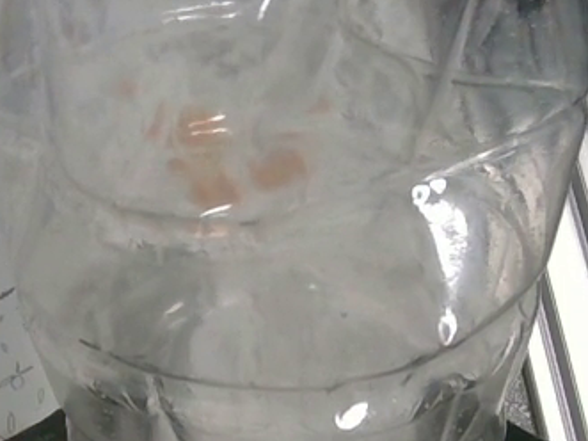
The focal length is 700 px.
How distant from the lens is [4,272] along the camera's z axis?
37.0 centimetres

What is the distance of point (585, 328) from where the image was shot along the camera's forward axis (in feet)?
1.106

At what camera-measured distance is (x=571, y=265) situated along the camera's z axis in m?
0.349

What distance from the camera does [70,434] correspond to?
10.3 cm

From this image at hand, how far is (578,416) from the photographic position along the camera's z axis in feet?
1.057

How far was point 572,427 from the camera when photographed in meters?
0.321
